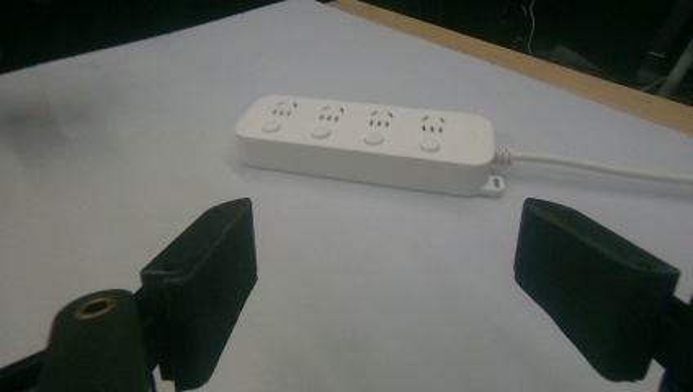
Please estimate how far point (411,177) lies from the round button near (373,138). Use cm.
approx. 4.1 cm
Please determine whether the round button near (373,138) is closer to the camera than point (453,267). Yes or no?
no
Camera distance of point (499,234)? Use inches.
approx. 9.5 in
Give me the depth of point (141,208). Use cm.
approx. 27.0 cm
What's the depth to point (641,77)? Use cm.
approx. 151.7 cm
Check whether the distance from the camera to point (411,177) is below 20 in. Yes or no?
yes
